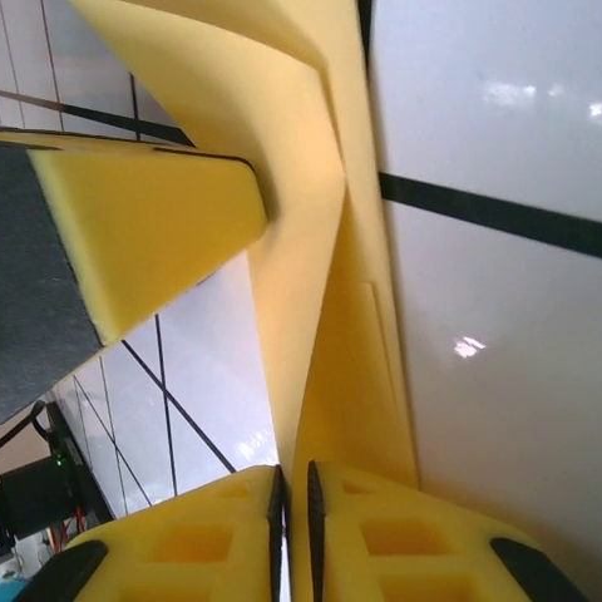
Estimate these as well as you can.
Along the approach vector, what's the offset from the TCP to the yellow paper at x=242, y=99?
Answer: around 34 mm
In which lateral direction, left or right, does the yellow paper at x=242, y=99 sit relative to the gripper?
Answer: left
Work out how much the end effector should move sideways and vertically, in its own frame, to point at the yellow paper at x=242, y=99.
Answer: 10 mm to the left and 66 mm up
